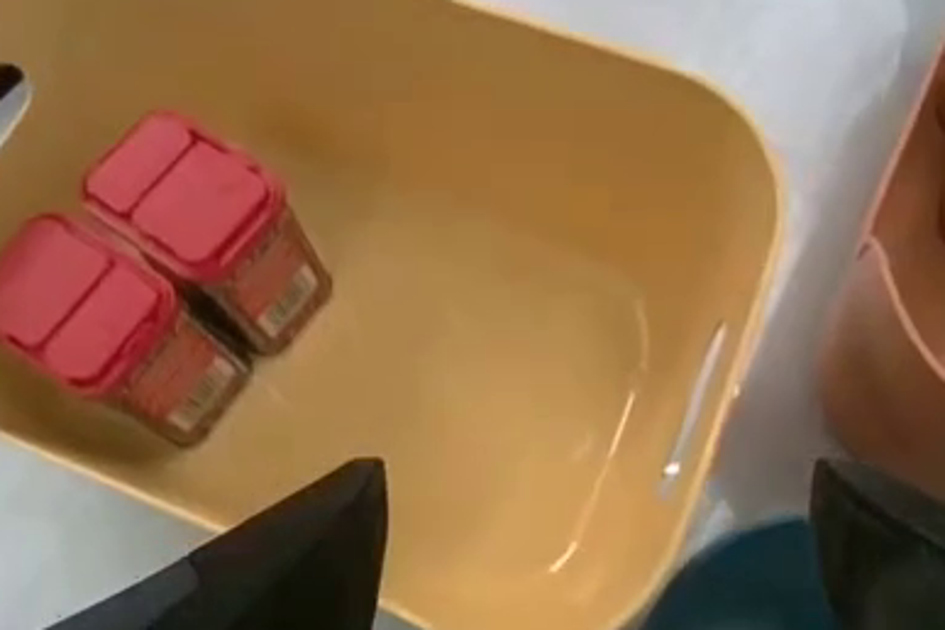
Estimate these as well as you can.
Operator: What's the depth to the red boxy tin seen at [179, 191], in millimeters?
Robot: Approximately 282 mm.
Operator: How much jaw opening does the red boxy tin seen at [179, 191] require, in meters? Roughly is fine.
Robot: I'd say 0.05 m.
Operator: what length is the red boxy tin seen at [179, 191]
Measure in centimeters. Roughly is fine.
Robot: It's about 10 cm long.
